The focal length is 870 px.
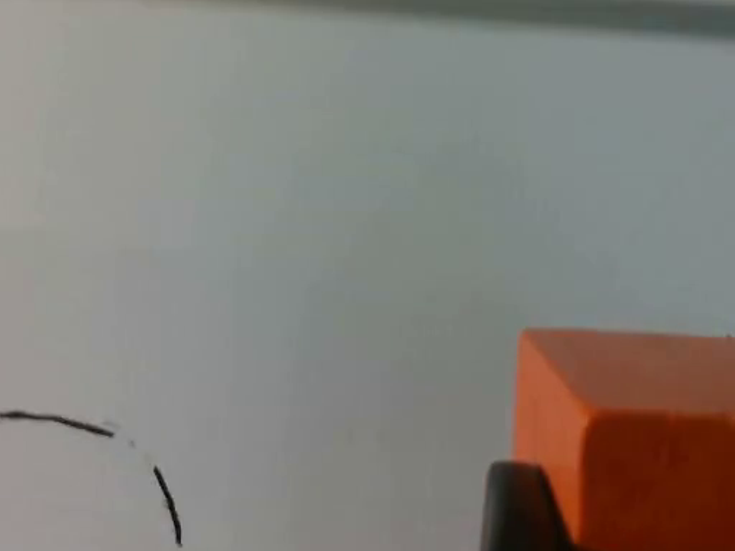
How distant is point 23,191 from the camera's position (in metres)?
0.369

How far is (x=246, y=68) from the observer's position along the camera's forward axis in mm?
373

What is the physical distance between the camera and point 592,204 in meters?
0.344

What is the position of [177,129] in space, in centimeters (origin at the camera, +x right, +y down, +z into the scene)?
(-7.9, -6.1, 36.9)

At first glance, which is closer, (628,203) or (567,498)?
(567,498)

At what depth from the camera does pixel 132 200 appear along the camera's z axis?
363 mm

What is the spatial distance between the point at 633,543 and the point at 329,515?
24.6cm

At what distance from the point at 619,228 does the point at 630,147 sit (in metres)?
0.034

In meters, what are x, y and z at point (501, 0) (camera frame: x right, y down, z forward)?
(0.056, -0.116, 0.371)

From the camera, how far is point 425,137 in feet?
1.174

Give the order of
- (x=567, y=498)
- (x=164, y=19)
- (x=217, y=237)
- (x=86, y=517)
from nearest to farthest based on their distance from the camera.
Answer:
(x=567, y=498), (x=86, y=517), (x=217, y=237), (x=164, y=19)

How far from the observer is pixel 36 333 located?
353mm

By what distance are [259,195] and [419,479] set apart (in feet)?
0.429

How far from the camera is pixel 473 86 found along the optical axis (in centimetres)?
36.1

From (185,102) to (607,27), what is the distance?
17.7 cm

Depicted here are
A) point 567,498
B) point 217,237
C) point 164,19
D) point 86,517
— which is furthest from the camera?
point 164,19

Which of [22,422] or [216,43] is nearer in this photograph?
[22,422]

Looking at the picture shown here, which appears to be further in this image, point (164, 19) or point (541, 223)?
point (164, 19)

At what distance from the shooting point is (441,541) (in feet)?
1.045

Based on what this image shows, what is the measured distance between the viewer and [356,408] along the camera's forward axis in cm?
33.3

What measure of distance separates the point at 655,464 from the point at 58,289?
1.014ft

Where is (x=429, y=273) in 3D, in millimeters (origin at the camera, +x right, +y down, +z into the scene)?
(25, -1, 344)

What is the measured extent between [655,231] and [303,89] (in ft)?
0.505
